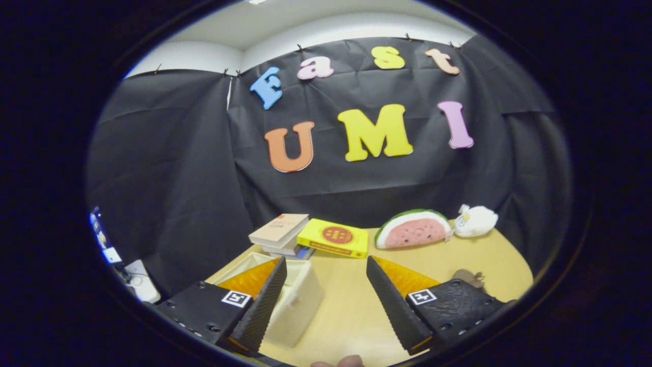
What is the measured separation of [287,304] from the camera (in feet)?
0.725

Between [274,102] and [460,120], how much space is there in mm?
1162

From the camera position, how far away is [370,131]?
0.798 meters

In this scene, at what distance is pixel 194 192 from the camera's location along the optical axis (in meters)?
0.764

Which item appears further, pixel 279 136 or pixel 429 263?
pixel 279 136

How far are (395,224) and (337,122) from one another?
0.651 metres

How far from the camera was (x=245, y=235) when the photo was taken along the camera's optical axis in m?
1.061

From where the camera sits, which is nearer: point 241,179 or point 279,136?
point 279,136

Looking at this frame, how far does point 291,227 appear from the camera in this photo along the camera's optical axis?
0.677 metres

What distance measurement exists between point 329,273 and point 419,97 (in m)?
1.045

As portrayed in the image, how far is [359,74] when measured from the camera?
729mm

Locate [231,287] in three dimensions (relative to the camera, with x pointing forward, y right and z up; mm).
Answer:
(74, -68, -79)

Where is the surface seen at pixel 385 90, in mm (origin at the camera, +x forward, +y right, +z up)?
(720, 303, 602)

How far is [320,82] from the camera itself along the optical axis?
0.797m

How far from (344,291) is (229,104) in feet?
4.819

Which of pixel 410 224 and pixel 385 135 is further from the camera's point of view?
pixel 385 135

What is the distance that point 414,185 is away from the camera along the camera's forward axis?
2.578ft
